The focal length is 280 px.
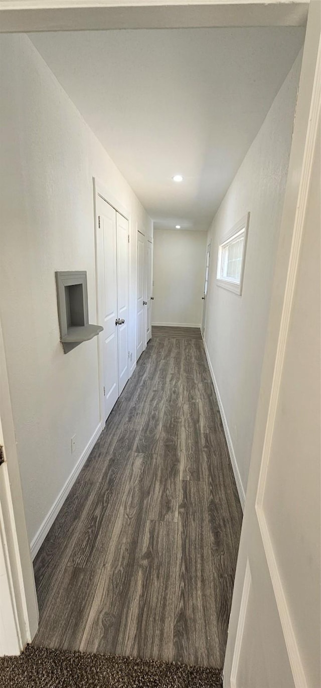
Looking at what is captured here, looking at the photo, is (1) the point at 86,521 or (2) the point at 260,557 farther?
(1) the point at 86,521

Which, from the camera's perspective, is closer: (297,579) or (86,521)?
(297,579)

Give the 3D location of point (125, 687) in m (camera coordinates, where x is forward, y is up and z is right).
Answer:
(1.02, -1.25, -0.13)

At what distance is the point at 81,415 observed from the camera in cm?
206

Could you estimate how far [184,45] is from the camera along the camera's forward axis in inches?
45.6

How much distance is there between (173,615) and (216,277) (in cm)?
370

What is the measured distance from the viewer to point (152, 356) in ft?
15.8

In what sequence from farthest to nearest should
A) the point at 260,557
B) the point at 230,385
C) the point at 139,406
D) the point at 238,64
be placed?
the point at 139,406, the point at 230,385, the point at 238,64, the point at 260,557

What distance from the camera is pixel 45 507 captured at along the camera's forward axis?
1.56m

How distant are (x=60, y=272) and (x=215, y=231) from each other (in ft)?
11.7

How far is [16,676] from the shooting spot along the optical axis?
3.39 ft

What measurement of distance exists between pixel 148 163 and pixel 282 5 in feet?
6.98

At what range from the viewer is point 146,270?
4.94 meters

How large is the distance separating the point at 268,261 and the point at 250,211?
2.40ft

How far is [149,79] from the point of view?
1.39m

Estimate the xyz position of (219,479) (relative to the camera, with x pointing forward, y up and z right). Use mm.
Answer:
(2061, -997, 436)

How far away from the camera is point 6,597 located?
1003 millimetres

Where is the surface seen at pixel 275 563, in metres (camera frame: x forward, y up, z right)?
(0.61, -0.48, 0.25)

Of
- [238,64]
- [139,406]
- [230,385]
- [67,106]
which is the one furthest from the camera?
[139,406]

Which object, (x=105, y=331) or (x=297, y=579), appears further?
(x=105, y=331)

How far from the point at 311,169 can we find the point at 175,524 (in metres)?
1.84

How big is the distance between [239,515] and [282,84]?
2.38 meters

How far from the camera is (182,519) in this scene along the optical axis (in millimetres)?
1721
